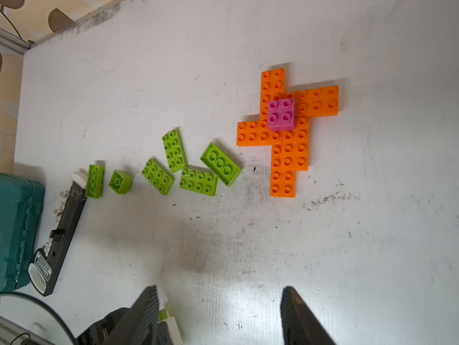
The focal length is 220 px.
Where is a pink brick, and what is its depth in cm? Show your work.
Pixel: (280, 121)
Opposite edges: (280, 99), (280, 130)
Size in pixels = 130 - 99 = 31 px
True size ≈ 3.6 cm
Distance = focal length * true size / size in pixels = 220 * 3.6 / 31 = 25.5 cm
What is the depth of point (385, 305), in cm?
23.6
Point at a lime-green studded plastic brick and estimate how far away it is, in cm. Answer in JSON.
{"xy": [162, 180], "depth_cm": 36.9}
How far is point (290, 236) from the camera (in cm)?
28.3
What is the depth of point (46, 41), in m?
0.589
